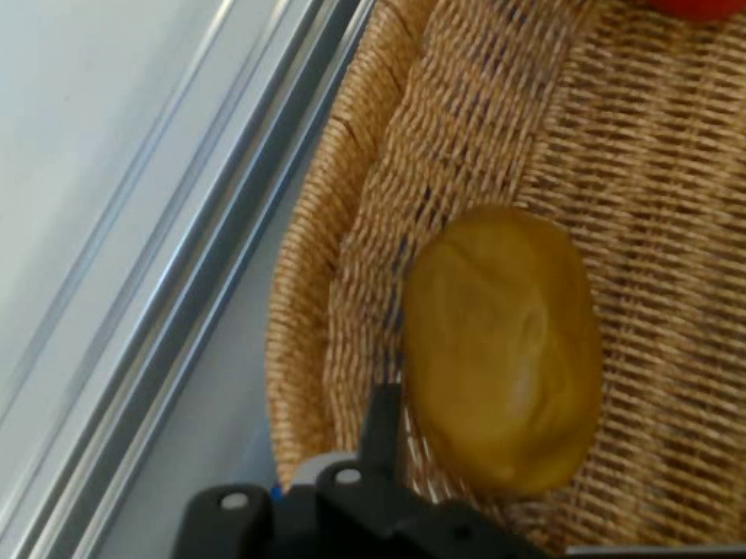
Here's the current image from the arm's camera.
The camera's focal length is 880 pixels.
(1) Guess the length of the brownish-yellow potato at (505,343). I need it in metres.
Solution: Best guess, 0.087 m.
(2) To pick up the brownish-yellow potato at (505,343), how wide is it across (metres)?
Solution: It measures about 0.059 m.
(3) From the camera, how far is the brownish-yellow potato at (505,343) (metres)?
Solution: Somewhere near 0.246 m.
